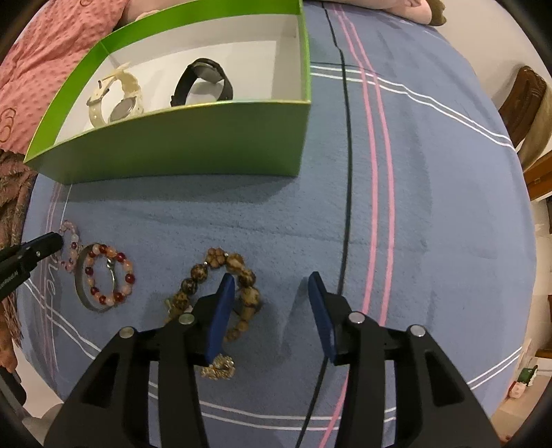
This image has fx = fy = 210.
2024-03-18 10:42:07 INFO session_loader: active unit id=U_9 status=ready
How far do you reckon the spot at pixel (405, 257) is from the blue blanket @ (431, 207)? approx. 0.052 meters
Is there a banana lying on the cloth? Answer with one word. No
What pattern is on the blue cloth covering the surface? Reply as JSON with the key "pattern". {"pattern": "stripes"}
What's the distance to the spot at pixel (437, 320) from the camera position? approx. 0.120 meters
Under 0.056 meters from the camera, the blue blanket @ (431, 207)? no
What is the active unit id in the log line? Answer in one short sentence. The active unit id is U_9.
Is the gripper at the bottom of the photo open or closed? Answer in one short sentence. The gripper is open.
